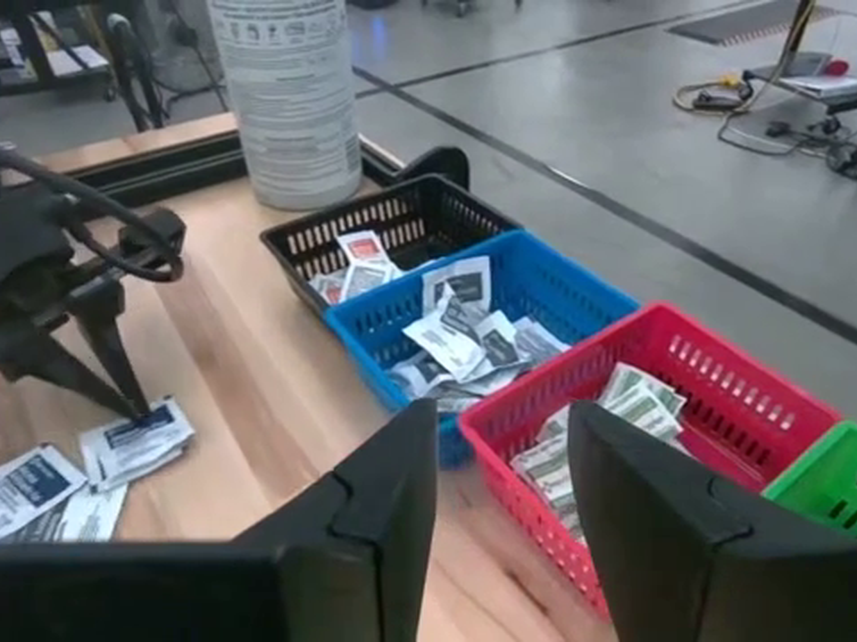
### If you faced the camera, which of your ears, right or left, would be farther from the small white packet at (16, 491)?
left

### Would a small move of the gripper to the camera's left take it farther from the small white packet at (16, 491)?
no

